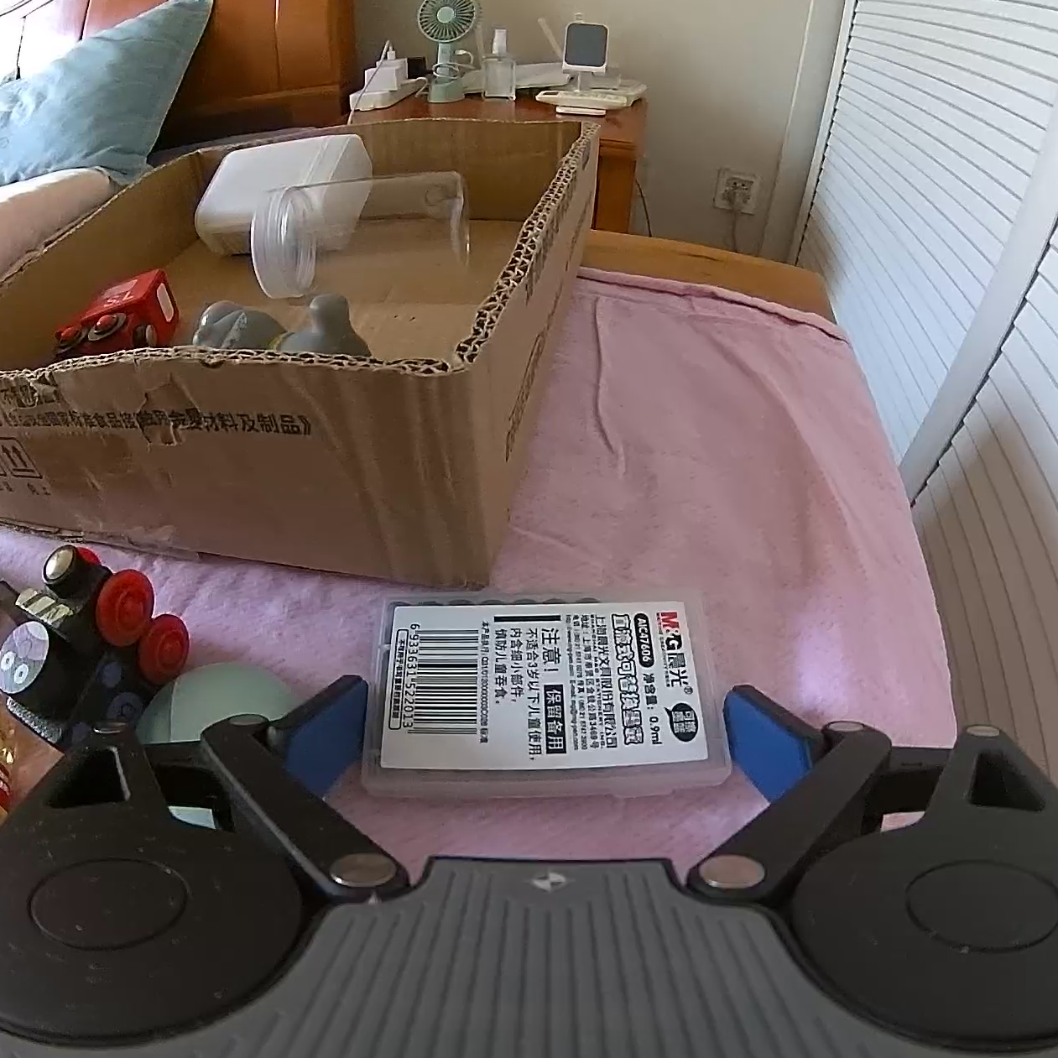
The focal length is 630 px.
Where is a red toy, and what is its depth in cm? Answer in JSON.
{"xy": [122, 314], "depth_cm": 19.8}
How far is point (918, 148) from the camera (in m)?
0.54
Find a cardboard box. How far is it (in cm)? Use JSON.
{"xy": [235, 448], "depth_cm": 13.3}
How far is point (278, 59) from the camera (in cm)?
73.2
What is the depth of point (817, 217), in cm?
94.0
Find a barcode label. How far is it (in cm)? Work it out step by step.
Pixel: (545, 695)
Edges: (383, 687), (695, 684)
Size in pixels = √((695 − 383)² + (687 − 684)²) = 312 px
True size ≈ 7.8 cm
Distance from the camera = focal length × true size / size in pixels = 630 × 7.8 / 312 = 15.8 cm
